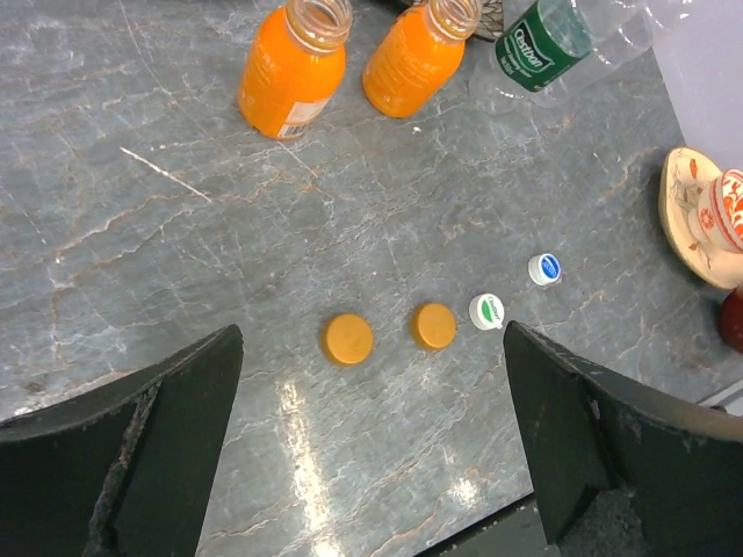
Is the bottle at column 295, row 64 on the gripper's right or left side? Easy: left.
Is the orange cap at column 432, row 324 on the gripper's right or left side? Easy: right.
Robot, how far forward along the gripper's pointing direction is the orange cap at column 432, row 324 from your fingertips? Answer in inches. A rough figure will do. 5 in from the fingertips.
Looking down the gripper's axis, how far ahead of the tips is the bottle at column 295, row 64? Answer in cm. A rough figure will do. Around 21 cm forward.
